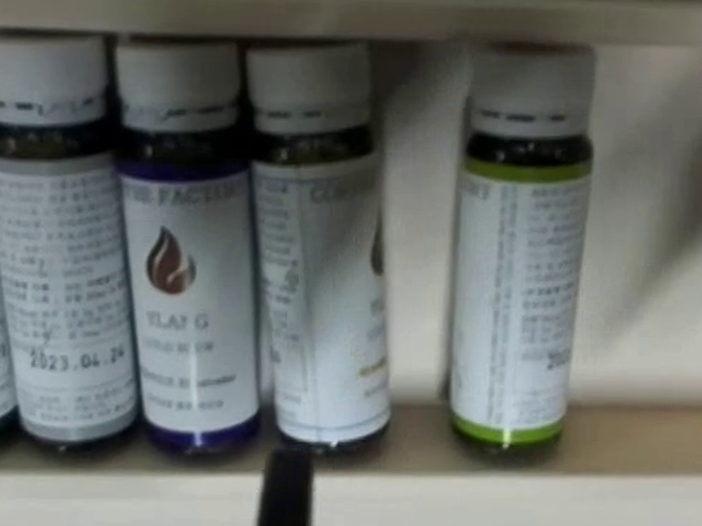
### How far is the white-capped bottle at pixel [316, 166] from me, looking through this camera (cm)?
18.2 centimeters

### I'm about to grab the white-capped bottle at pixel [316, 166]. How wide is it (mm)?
22 millimeters

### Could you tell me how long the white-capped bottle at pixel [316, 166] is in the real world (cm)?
7.8 centimeters

